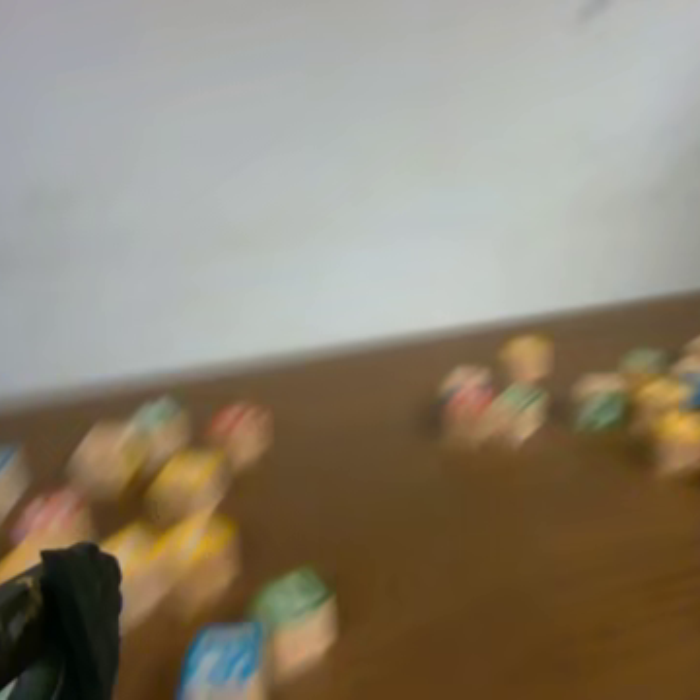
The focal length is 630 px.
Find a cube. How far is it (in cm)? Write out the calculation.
Position in the image: (294, 605)
Opposite edges: (266, 633), (334, 609)
Size in pixels = √((334 − 266)² + (633 − 609)²) = 72 px
Physical size ≈ 3.3 cm
Distance = focal length × physical size / size in pixels = 630 × 3.3 / 72 = 28.9 cm
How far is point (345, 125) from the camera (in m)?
0.581
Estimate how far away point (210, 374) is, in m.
0.602
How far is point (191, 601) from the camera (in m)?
0.344
